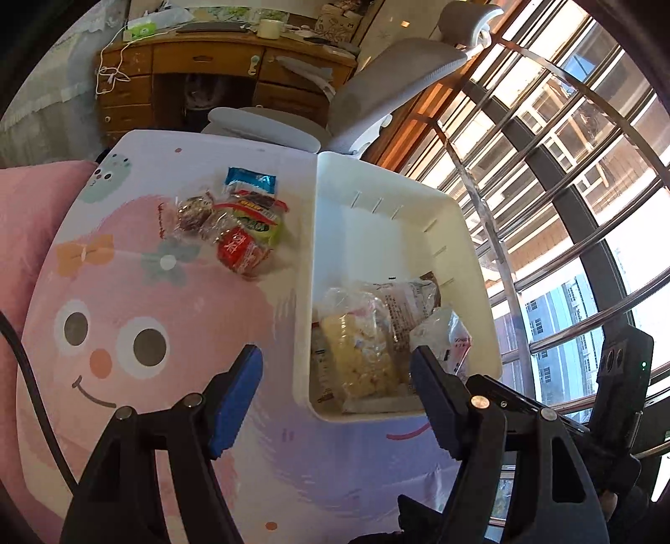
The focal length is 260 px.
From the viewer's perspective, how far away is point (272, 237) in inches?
11.19

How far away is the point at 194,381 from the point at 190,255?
14.7cm

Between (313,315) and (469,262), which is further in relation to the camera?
(469,262)

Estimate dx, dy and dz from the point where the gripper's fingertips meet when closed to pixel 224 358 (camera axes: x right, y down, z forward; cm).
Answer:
(-11.3, 4.3, 11.3)

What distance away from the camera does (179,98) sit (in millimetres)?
932

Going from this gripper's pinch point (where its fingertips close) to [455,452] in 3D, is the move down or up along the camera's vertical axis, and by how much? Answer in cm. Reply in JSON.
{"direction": "down", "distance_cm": 2.1}

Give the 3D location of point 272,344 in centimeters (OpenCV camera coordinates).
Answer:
(-6.5, 6.6, 26.9)

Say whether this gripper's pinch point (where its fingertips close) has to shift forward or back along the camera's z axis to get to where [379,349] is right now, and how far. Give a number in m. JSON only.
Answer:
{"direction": "forward", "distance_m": 0.096}

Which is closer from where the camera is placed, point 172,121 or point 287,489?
point 287,489

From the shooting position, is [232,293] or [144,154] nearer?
[232,293]

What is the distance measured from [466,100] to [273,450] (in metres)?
0.905

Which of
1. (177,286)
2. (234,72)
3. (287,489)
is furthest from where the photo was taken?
(234,72)

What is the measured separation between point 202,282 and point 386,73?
631mm

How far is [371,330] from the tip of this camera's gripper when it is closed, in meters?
0.104

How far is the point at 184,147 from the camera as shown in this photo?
34.4 cm

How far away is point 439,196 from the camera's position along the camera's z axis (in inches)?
14.74

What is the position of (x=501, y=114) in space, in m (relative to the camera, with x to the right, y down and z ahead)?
(0.405, -0.407, 0.417)

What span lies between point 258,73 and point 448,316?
41.35 inches

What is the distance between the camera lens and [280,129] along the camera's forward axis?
1.375 ft

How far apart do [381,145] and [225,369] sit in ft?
2.806

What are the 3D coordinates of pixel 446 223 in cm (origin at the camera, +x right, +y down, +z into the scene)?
(18.9, -10.1, 39.5)

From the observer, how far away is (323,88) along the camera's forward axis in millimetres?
744

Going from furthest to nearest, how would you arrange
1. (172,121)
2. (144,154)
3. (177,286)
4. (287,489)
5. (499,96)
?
1. (172,121)
2. (499,96)
3. (144,154)
4. (177,286)
5. (287,489)

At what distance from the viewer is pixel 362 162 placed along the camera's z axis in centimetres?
32.4

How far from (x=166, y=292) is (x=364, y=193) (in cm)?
30.5

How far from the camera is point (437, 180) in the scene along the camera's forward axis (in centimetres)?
67.7

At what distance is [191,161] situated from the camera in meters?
0.336
